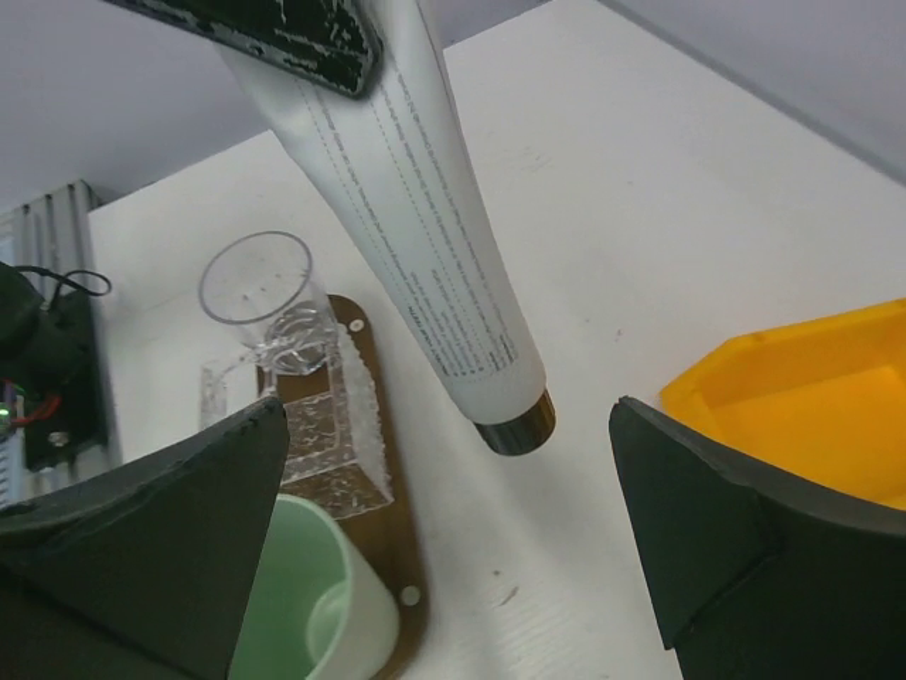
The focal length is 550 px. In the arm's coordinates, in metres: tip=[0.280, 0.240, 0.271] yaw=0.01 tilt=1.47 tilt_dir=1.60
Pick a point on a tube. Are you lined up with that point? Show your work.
Tube: at (385, 155)
Where the gripper would land if lowered vertically: (525, 584)
Error right in the image ≈ -0.005 m
Error up in the image ≈ 0.037 m
Image right, in the arm's axes = (cos(yaw), sin(yaw)) = (cos(0.01), sin(0.01)) = (1.000, 0.010)
Image up, in the arm's axes = (-sin(yaw), cos(yaw)) = (-0.010, 1.000)
Move = error right × image right + error up × image up = -0.005 × (1.000, 0.010) + 0.037 × (-0.010, 1.000) = (-0.005, 0.037) m
Goal = tip + move = (0.280, 0.240) + (-0.005, 0.037) = (0.275, 0.277) m
Length of the move = √((-0.005)² + 0.037²) = 0.037 m
Lined up (within 0.02 m)? 0.037 ≥ 0.02, so no
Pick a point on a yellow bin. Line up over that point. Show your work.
Yellow bin: at (807, 397)
Where the gripper would land if lowered vertically: (525, 584)
Error right in the image ≈ 0.207 m
Error up in the image ≈ 0.116 m
Image right, in the arm's axes = (cos(yaw), sin(yaw)) = (cos(0.01), sin(0.01)) = (1.000, 0.010)
Image up, in the arm's axes = (-sin(yaw), cos(yaw)) = (-0.010, 1.000)
Move = error right × image right + error up × image up = 0.207 × (1.000, 0.010) + 0.116 × (-0.010, 1.000) = (0.206, 0.118) m
Goal = tip + move = (0.280, 0.240) + (0.206, 0.118) = (0.486, 0.358) m
Length of the move = √(0.206² + 0.118²) = 0.237 m
Already lined up (within 0.02 m)? 0.237 ≥ 0.02, so no
